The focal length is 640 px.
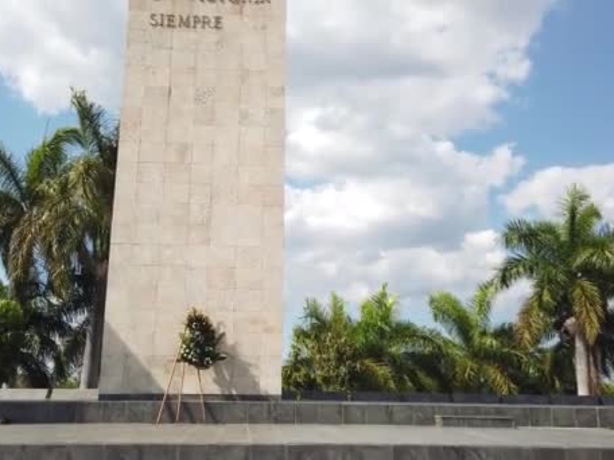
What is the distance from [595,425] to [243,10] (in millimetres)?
13318

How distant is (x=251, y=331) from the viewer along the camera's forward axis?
51.6 ft

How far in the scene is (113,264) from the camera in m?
15.7

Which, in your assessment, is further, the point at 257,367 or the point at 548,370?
the point at 548,370

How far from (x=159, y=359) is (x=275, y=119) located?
6808mm

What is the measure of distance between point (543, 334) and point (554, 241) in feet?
12.0

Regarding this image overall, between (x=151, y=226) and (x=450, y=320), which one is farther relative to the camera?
(x=450, y=320)

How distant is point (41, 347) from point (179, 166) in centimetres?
1326

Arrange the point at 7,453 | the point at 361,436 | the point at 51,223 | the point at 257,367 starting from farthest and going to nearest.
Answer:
1. the point at 51,223
2. the point at 257,367
3. the point at 361,436
4. the point at 7,453

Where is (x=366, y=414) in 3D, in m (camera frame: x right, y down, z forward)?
(1.24, 3.84, 13.32)

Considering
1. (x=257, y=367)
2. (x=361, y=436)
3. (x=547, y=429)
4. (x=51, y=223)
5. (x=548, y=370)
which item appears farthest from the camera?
(x=548, y=370)

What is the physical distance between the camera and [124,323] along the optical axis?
15502 millimetres

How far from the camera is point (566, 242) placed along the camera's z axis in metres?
25.1

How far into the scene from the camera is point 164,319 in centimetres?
1554

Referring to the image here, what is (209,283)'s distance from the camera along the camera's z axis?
15.8m

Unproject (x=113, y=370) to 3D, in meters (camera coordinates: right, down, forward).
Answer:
(-4.64, 3.38, 15.29)

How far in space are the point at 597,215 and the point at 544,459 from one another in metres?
19.7

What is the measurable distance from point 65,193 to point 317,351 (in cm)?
1095

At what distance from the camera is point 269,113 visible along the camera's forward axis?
1689 cm

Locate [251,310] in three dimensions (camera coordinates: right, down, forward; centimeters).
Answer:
(-139, 198, 1582)

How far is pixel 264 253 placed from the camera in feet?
52.9

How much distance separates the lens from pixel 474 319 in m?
28.3

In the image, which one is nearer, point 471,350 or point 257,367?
point 257,367
